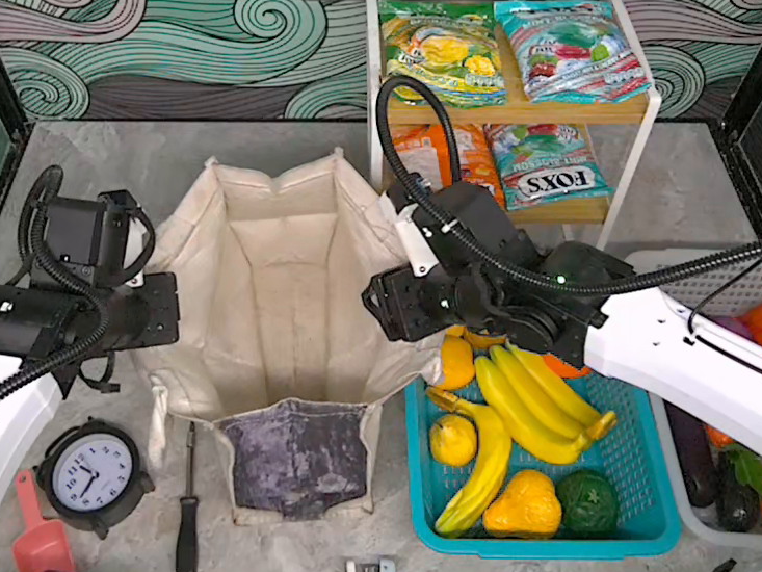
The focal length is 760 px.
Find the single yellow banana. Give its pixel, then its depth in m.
(493, 450), 0.832 m
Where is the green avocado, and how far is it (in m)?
(586, 499), 0.802 m
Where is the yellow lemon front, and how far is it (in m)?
(453, 440), 0.847 m
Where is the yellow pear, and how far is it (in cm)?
(530, 509), 79.2 cm
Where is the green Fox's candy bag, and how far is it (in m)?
(541, 164), 0.927 m
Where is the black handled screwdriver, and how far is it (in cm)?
(188, 507), 84.2 cm
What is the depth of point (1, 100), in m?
1.208
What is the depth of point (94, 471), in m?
0.848
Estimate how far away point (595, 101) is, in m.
0.778
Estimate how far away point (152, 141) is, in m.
1.217
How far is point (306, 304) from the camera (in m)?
1.011
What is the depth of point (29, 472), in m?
0.862
